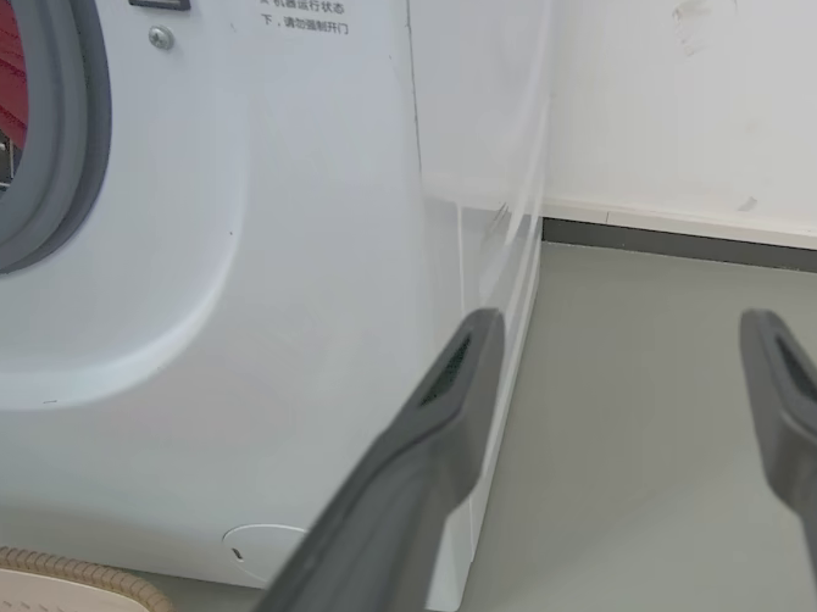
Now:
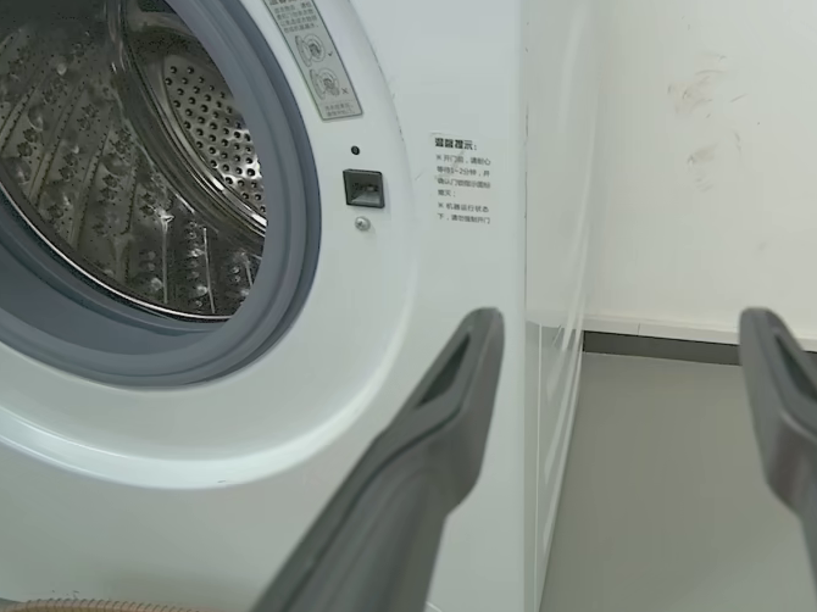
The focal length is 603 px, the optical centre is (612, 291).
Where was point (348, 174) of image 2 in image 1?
out of view
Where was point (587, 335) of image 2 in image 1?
[547, 223]
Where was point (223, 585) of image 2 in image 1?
[87, 518]
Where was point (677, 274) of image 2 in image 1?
[652, 155]
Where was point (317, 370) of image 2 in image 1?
[144, 261]
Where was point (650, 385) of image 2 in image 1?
[617, 281]
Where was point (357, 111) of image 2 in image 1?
out of view
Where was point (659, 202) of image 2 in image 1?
[634, 66]
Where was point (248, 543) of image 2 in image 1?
[101, 473]
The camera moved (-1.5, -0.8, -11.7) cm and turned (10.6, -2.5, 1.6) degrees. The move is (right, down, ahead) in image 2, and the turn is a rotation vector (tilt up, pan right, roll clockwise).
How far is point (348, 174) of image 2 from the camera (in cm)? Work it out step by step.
Same point in image 1: out of view, so can't triangulate
Estimated depth ≈ 35.1 cm
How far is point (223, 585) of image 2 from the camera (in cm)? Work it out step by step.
Same point in image 1: (87, 518)
Lens distortion: too large to triangulate
Estimated depth ≈ 50.9 cm
